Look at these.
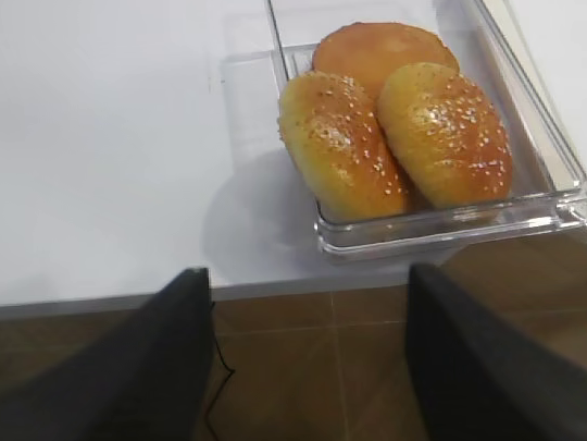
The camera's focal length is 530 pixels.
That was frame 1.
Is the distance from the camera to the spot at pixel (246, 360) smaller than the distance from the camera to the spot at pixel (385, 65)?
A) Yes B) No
B
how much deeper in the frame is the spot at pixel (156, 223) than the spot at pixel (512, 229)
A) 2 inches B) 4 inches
A
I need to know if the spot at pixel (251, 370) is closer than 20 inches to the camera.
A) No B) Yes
A
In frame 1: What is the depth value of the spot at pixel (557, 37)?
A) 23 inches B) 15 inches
B
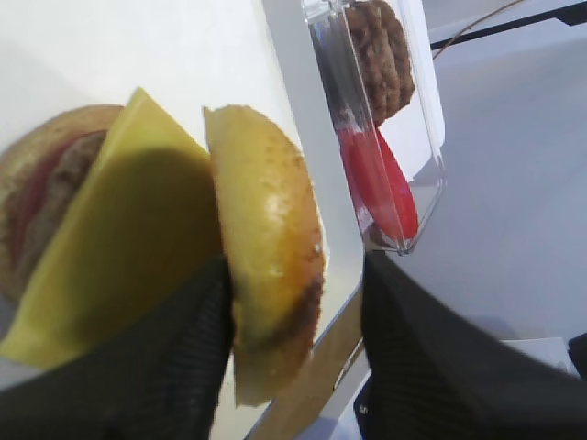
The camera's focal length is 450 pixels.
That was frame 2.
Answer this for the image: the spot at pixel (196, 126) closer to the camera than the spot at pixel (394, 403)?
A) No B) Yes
A
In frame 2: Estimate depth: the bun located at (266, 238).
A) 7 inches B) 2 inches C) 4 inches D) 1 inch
C
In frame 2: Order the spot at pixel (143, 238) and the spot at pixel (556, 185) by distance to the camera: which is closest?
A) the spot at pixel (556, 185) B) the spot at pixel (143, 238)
B
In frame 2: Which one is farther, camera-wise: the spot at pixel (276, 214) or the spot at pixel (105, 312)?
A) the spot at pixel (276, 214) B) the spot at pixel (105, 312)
B
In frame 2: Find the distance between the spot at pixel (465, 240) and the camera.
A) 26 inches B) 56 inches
B
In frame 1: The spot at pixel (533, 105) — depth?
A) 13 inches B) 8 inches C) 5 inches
A
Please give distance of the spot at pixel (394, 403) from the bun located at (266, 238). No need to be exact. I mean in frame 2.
2 inches
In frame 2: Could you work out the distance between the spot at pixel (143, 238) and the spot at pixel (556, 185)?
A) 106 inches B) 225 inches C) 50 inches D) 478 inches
C
